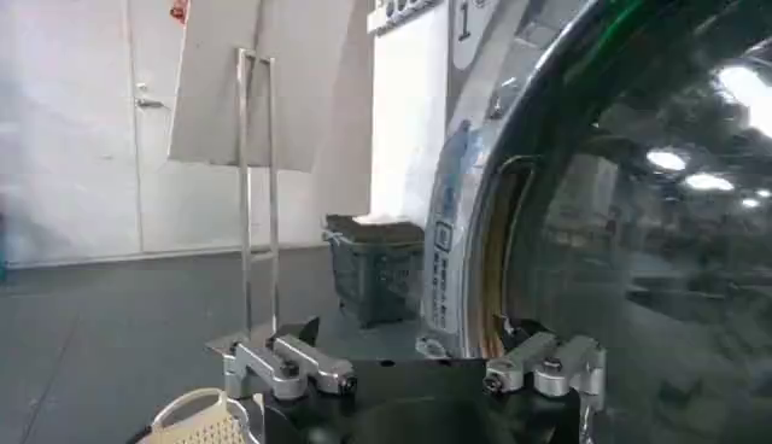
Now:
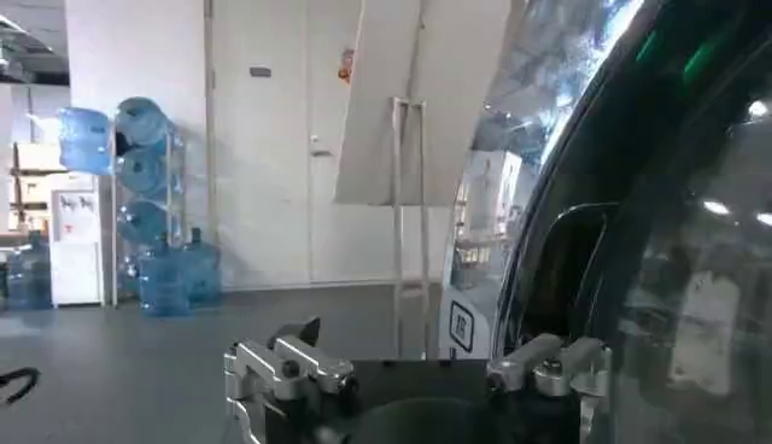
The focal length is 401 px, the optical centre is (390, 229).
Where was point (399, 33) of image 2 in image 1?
out of view
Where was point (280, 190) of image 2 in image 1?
[97, 144]
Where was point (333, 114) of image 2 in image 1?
[165, 60]
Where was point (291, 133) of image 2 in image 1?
[109, 77]
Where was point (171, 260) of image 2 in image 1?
out of view
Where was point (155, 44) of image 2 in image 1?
out of view
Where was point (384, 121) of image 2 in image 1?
[227, 73]
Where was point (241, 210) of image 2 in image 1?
[41, 167]
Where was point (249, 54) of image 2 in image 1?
out of view
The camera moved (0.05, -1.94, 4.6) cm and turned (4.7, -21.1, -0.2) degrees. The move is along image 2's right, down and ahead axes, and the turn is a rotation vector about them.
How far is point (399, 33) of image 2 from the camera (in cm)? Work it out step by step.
In image 1: out of view, so can't triangulate
Estimated depth: about 137.4 cm
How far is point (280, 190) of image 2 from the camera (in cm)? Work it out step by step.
In image 1: (97, 144)
Lens distortion: small
With the camera's turn undone = (97, 144) rotated by (-4.7, 21.1, 0.2) degrees = (284, 189)
Disparity in x = 284 - 280 = 4 px, too small to triangulate
Estimated depth: about 326.4 cm
